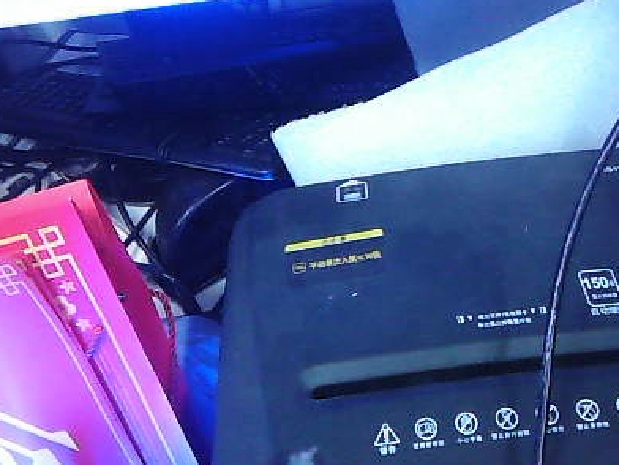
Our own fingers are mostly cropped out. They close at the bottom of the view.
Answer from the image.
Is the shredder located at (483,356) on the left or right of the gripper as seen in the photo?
Right.
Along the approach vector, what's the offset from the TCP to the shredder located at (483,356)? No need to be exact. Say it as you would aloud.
Two hundred thirty-two millimetres.
